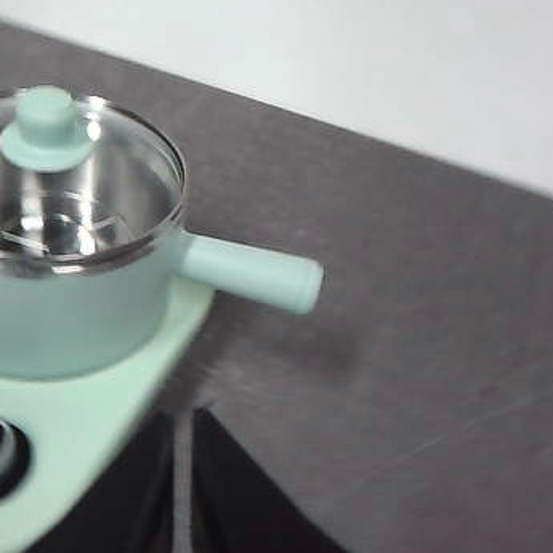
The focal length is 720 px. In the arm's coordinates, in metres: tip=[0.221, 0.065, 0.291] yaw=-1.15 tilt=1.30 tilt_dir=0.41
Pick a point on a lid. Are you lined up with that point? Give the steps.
Lid: pixel (0, 183)
Where the gripper would land, going straight down: below the image
Offset right in the image ≈ -0.101 m
Offset up in the image ≈ 0.296 m
Image right, in the arm's axes = (cos(yaw), sin(yaw)) = (cos(-1.15), sin(-1.15)) = (0.408, -0.913)
Image up, in the arm's axes = (-sin(yaw), cos(yaw)) = (0.913, 0.408)
Move = offset right × image right + offset up × image up = -0.101 × (0.408, -0.913) + 0.296 × (0.913, 0.408) = (0.229, 0.213) m
Target = tip + move = (0.221, 0.065) + (0.229, 0.213) = (0.450, 0.278) m
Distance to move = √(0.229² + 0.213²) = 0.313 m
Lined up (within 0.02 m)? 0.313 ≥ 0.02, so no
